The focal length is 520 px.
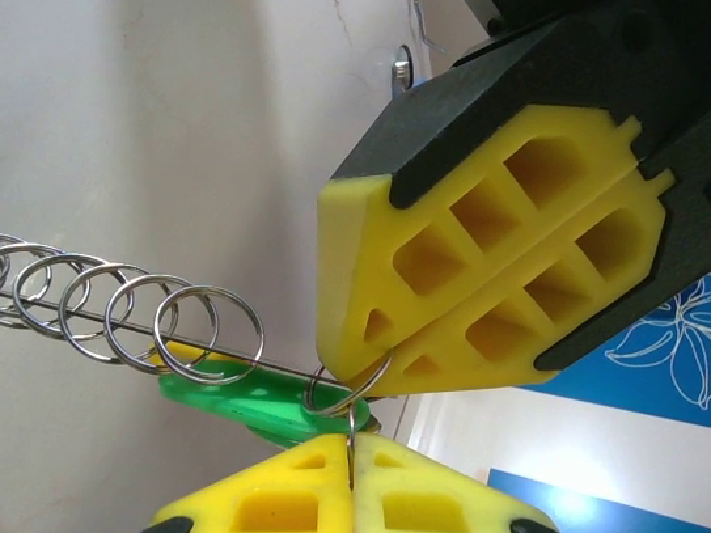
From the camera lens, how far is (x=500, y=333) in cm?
9.8

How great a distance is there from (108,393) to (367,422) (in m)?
0.197

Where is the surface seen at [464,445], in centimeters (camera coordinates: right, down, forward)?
(15.1, 24.9, 71.1)

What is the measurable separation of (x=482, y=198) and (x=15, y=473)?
8.98 inches

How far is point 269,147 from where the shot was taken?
35.2 cm

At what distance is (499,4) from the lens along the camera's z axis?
108 millimetres

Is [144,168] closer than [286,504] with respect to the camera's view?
No

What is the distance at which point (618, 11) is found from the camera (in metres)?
0.078

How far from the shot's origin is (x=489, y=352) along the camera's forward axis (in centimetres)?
9.7

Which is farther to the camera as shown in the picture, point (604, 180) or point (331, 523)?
point (604, 180)

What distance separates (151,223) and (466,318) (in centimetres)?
21.5

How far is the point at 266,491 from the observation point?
0.231ft

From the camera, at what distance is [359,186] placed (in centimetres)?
8.7

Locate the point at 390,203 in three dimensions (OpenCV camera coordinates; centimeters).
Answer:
(0.6, -1.0, 8.1)

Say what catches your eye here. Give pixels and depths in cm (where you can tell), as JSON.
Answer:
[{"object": "yellow key", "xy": [176, 351]}, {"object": "green key", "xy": [254, 401], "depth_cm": 10.6}]

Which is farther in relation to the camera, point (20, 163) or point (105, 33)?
point (105, 33)

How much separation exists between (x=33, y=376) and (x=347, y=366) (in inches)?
7.19

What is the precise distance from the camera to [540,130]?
0.080 meters
